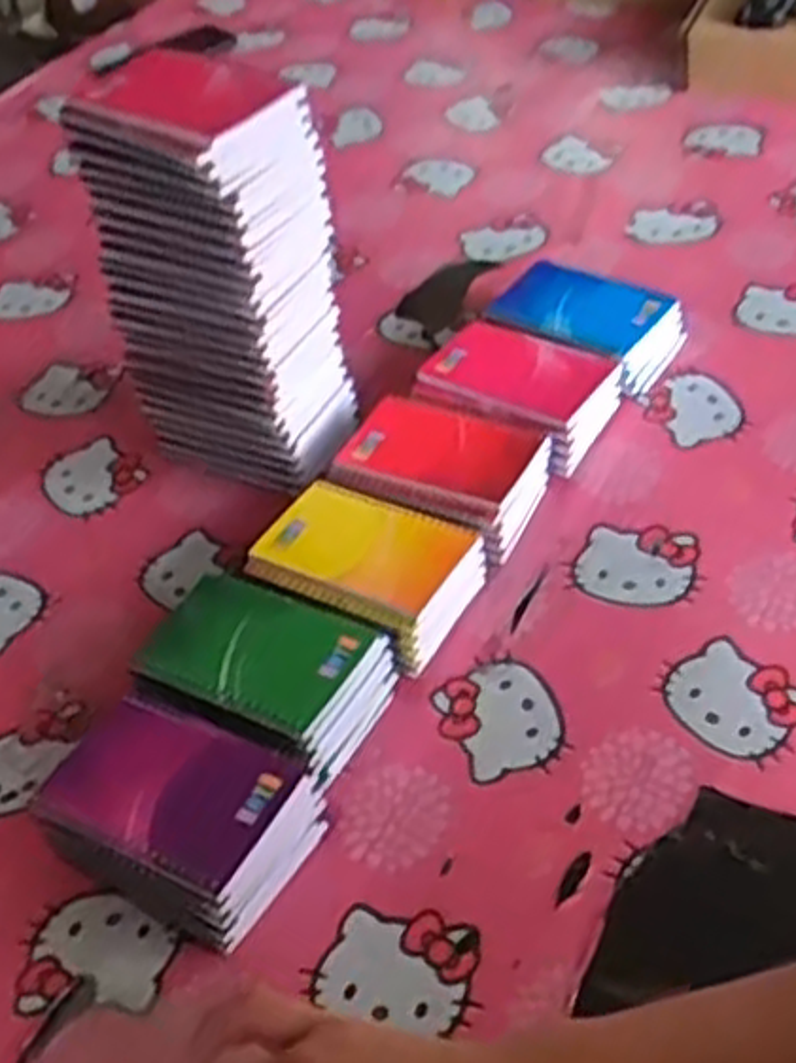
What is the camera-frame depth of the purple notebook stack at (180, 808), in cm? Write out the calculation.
Opposite edges: (78, 741), (294, 876)
Real size across the line of sight ≈ 14.0 cm
Size in the image = √((294 - 78)² + (876 - 741)²) = 255 px
Focal length ≈ 1210 px
Distance from the camera = focal length · real size / size in the image = 1210 · 14.0 / 255 = 66.4 cm
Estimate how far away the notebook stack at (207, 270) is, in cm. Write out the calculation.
Opposite edges: (170, 50), (283, 489)
Real size across the line of sight ≈ 31.5 cm
Size in the image = √((283 - 170)² + (489 - 50)²) = 453 px
Distance from the camera = focal length · real size / size in the image = 1210 · 31.5 / 453 = 84.1 cm
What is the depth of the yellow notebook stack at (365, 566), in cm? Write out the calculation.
Opposite edges: (285, 509), (460, 617)
Real size across the line of sight ≈ 13.6 cm
Size in the image = √((460 - 285)² + (617 - 509)²) = 206 px
Distance from the camera = focal length · real size / size in the image = 1210 · 13.6 / 206 = 79.9 cm
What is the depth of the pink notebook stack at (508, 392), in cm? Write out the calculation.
Opposite edges: (449, 339), (604, 429)
Real size across the line of sight ≈ 13.6 cm
Size in the image = √((604 - 449)² + (429 - 339)²) = 179 px
Distance from the camera = focal length · real size / size in the image = 1210 · 13.6 / 179 = 91.9 cm
